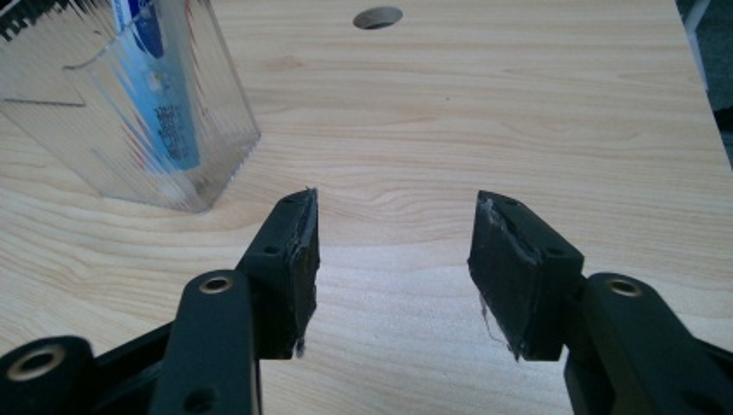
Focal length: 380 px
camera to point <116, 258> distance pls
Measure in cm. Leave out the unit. 22.7
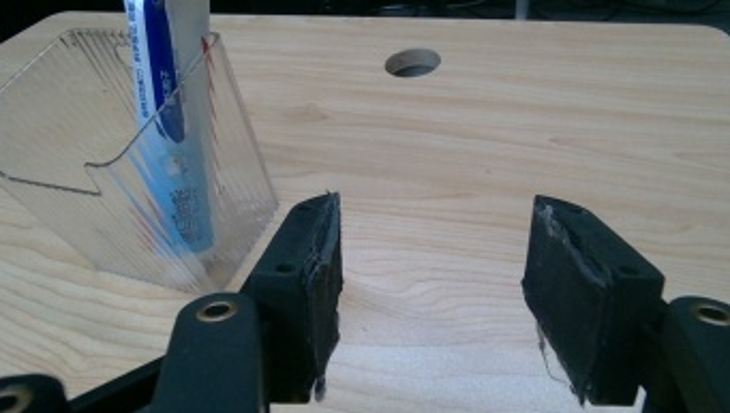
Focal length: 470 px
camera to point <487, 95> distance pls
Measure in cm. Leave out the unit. 35.8
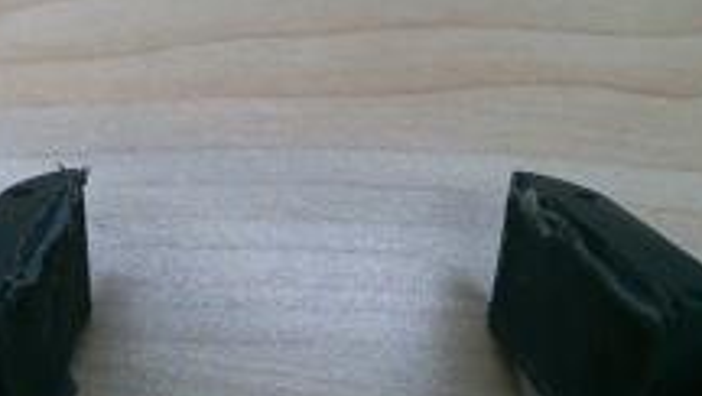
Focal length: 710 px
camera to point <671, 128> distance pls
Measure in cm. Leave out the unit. 13.6
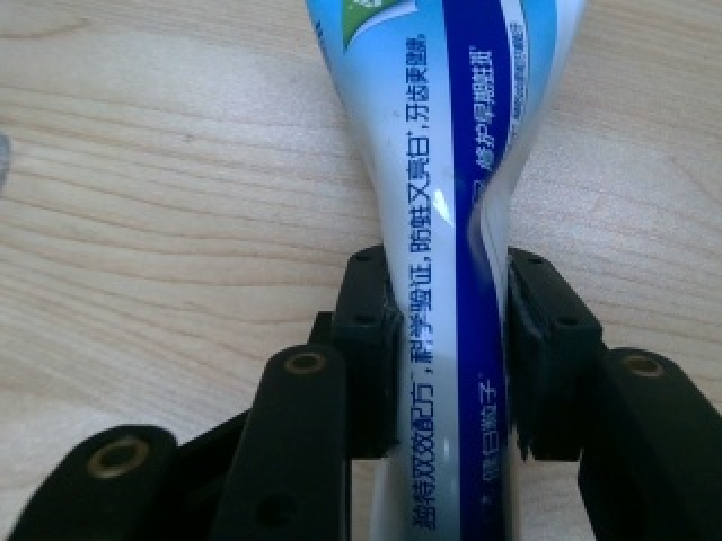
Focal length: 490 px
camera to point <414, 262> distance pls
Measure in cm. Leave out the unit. 7.8
